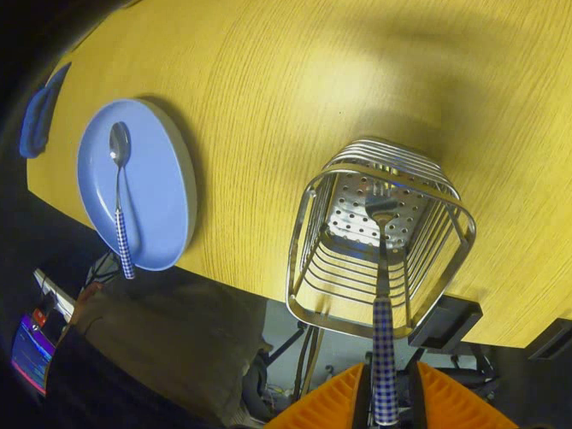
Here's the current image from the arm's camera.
the wooden table at (523, 108) depth (from camera) (centimeters) ... 13.5
3D dist the fork at (384, 340) to the blue plate at (169, 170) (centimeters) ... 24.9
Euclidean the wooden table at (523, 108)–the surface at (502, 143) (centimeters) ... 3.7
the fork at (384, 340) depth (from camera) (centimeters) ... 12.0
the blue plate at (169, 170) camera distance (centimeters) ... 25.9
Distance (the surface at (557, 155), the surface at (490, 425)) (centimeters) ... 21.8
relative depth the surface at (191, 391) wrt the surface at (502, 143) (centimeters) ... 13.4
camera proximity the surface at (490, 425) vs the surface at (313, 412) ... surface at (490, 425)
